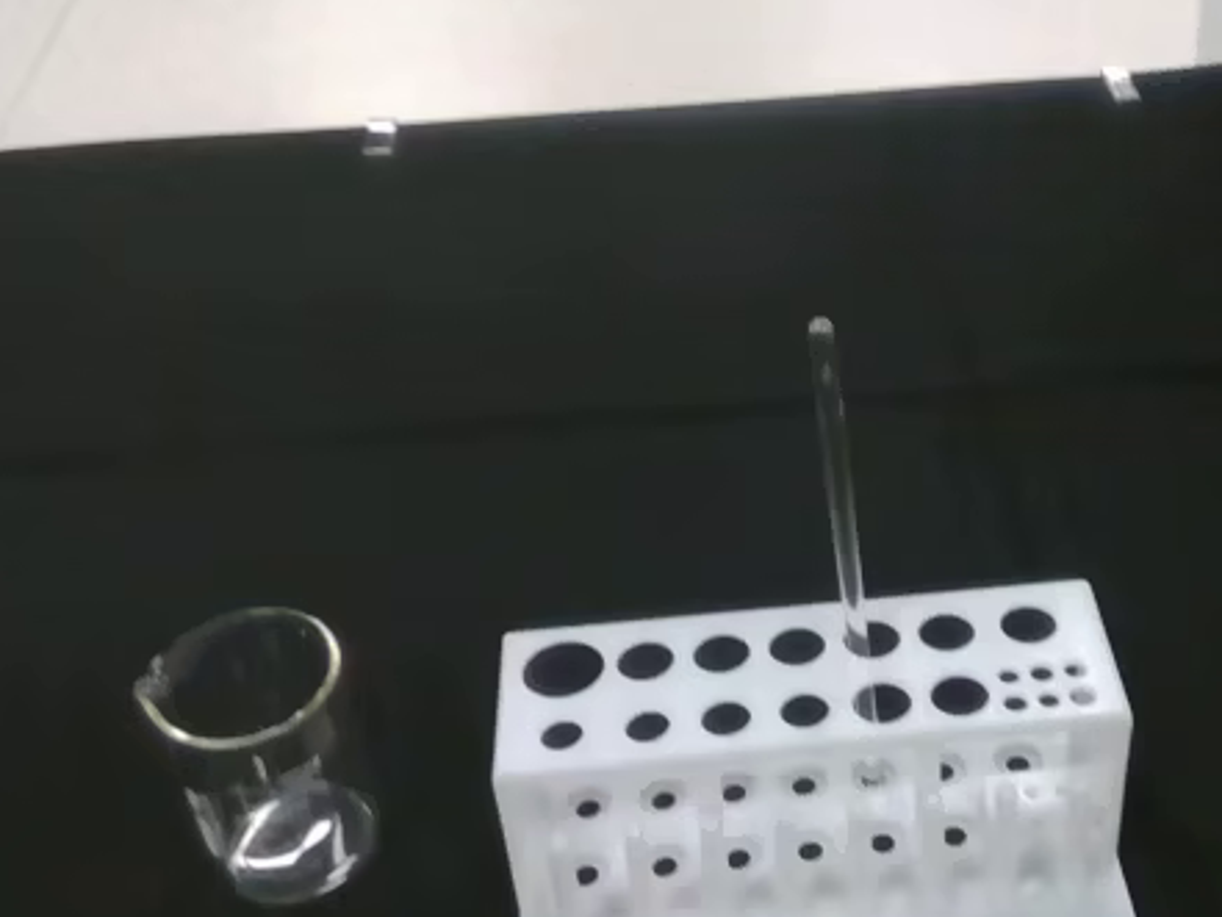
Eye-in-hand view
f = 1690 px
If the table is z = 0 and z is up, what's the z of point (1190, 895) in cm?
~0 cm
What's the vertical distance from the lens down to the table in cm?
~55 cm
